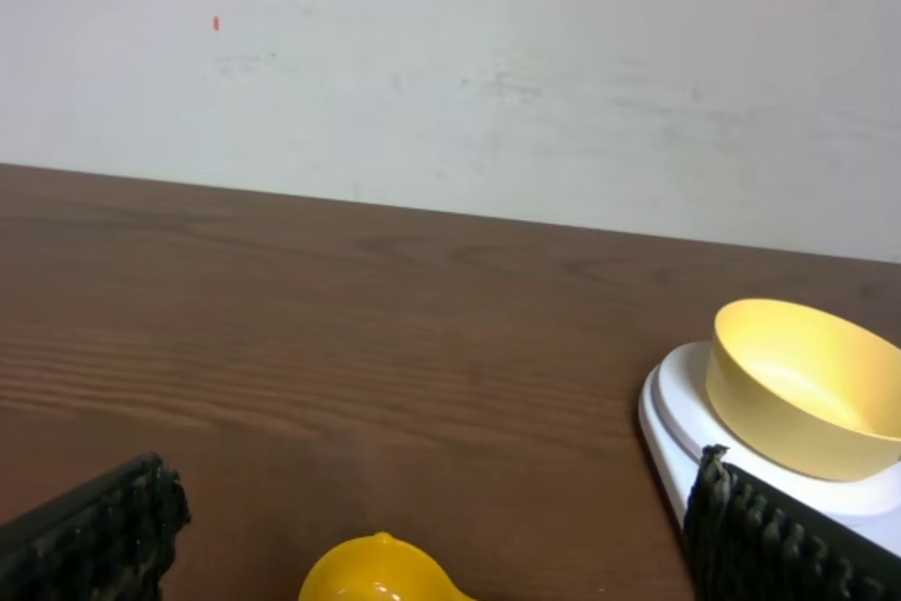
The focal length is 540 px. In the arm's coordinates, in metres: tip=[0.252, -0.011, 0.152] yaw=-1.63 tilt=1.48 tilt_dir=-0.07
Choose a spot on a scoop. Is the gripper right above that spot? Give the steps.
Scoop: at (386, 573)
Going straight down, the gripper lands: below the picture
Offset right in the picture ≈ -0.005 m
Offset up in the picture ≈ 0.070 m
Picture right, in the arm's axes = (cos(yaw), sin(yaw)) = (cos(-1.63), sin(-1.63)) = (-0.059, -0.998)
Picture up, in the arm's axes = (-sin(yaw), cos(yaw)) = (0.998, -0.059)
Move = offset right · picture right + offset up · picture up = -0.005 · (-0.059, -0.998) + 0.070 · (0.998, -0.059) = (0.070, 0.001) m
Goal = tip + move = (0.252, -0.011) + (0.070, 0.001) = (0.322, -0.010) m
Length of the move = √(0.070² + 0.001²) = 0.070 m
Lined up (within 0.02 m)? 0.070 ≥ 0.02, so no
